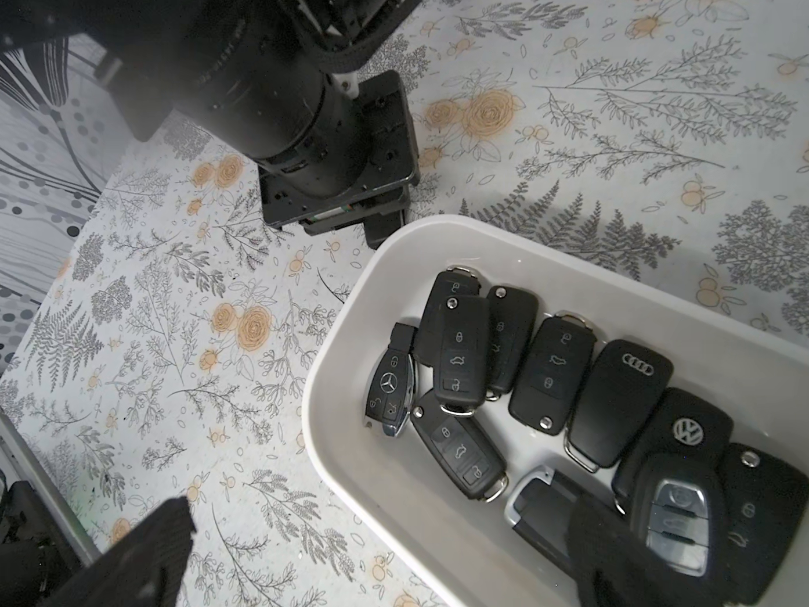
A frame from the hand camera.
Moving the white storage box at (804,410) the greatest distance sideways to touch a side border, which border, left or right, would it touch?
left
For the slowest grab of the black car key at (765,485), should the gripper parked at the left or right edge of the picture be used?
left
